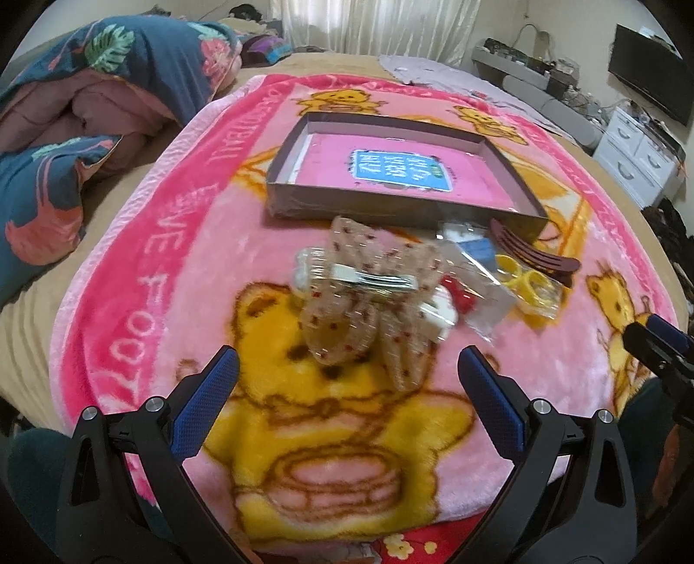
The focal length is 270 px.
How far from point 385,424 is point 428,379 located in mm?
40

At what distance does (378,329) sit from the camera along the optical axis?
0.476 ft

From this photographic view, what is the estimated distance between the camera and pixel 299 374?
156 mm

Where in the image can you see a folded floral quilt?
(65, 143)

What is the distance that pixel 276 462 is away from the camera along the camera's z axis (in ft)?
0.420

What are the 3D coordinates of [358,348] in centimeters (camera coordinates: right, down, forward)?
(0.7, 4.0, 14.4)

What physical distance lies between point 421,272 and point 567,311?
185 mm

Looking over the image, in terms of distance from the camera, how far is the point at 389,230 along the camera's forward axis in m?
0.248

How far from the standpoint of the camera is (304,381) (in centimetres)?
15.4

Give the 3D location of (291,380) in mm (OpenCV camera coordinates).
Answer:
(-33, 64, 153)

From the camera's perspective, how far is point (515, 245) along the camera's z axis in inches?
8.71

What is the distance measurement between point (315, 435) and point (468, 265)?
152mm

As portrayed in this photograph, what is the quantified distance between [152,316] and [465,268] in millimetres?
251

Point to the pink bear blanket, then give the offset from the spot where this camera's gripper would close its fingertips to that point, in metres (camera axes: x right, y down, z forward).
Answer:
(143,278), offset (-0.191, -0.033, 0.070)

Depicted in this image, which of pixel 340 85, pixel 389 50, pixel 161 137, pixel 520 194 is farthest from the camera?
pixel 389 50

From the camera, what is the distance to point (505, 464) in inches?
4.96

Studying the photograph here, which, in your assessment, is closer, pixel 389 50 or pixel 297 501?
pixel 297 501

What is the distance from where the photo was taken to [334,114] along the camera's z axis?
36.3 cm

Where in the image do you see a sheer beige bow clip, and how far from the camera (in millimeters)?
(369, 300), 143 millimeters

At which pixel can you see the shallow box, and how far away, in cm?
[404,206], 23.2 cm

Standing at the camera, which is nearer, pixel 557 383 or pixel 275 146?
pixel 557 383
